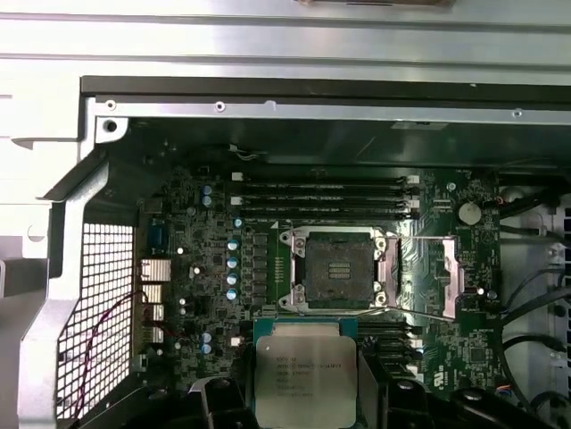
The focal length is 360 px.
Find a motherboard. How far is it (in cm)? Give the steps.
Pixel: (385, 250)
Opposite edges: (147, 275), (499, 283)
Apparent size = √((499 − 147)² + (283 − 275)²) = 352 px
Actual size ≈ 29.8 cm
Depth = focal length × actual size ÷ apparent size = 360 × 29.8 ÷ 352 = 30.5 cm
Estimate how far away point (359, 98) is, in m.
0.161
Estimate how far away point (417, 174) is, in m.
0.313
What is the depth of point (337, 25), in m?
0.337
